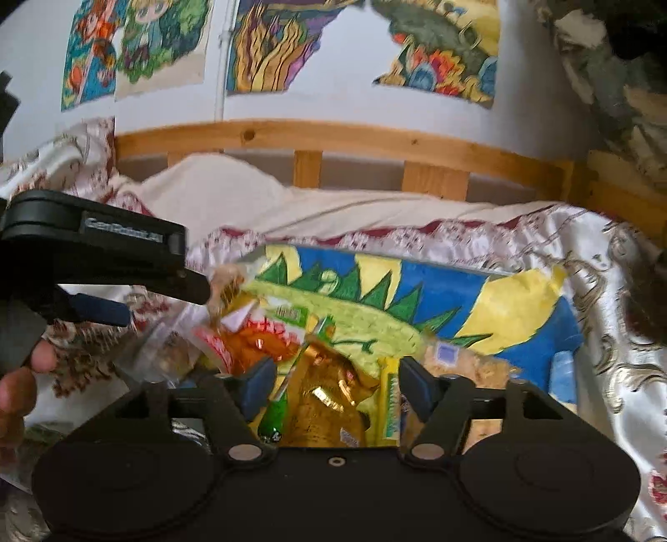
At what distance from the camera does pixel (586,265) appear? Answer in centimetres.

Around 28.3 centimetres.

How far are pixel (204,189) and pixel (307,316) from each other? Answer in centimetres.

Around 32.4 centimetres.

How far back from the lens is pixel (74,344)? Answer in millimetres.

Around 219 millimetres.

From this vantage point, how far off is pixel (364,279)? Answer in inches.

Around 13.7 inches.

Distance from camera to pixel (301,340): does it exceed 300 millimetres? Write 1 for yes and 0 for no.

0

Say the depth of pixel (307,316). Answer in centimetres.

Around 25.5 centimetres.

